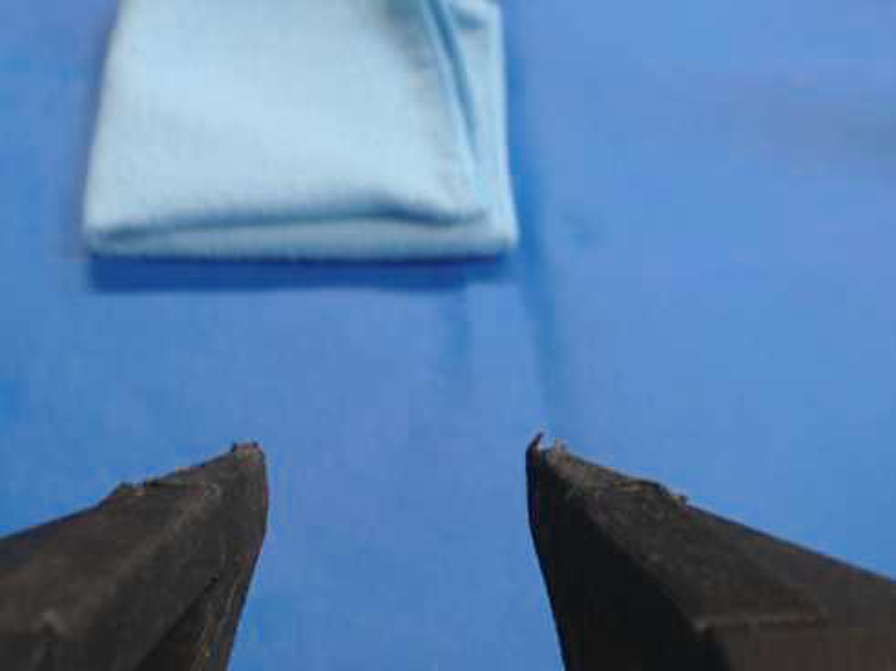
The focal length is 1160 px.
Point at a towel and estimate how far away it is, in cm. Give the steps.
Location: (272, 128)
Edge pixels: (97, 130), (504, 130)
Size in pixels = 504 - 97 = 407 px
Actual size ≈ 14.9 cm
Distance from the camera = focal length * actual size / size in pixels = 1160 * 14.9 / 407 = 42.5 cm
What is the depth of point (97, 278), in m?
0.393
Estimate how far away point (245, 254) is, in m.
0.394
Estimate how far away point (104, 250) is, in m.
0.394
